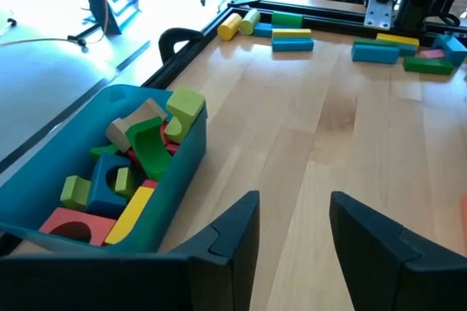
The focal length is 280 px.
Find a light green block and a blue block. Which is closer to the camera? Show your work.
Light green block: at (186, 100), depth ≈ 27.6 cm
Blue block: at (367, 53), depth ≈ 48.6 cm
Comparison: 27.6 < 48.6
Answer: light green block
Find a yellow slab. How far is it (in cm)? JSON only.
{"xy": [384, 37], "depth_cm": 52.9}
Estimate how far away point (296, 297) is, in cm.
23.6
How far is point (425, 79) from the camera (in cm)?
46.2
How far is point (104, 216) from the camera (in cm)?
26.1
